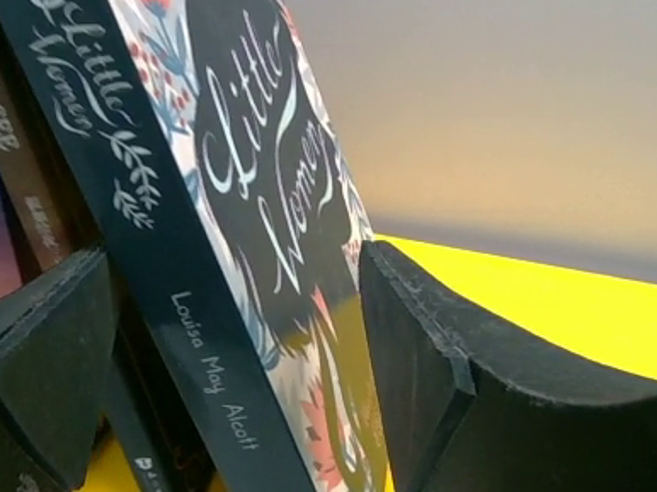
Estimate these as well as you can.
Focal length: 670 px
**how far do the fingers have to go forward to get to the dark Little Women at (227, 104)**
3.4 centimeters

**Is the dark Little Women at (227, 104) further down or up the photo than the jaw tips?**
Up

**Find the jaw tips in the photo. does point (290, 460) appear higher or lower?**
Lower

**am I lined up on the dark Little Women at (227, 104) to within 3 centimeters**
Yes

